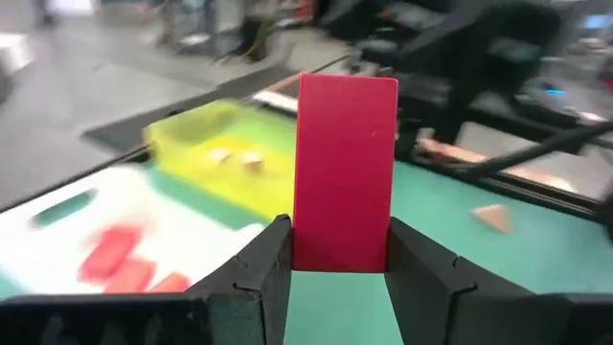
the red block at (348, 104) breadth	29 mm
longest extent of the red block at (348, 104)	60 mm
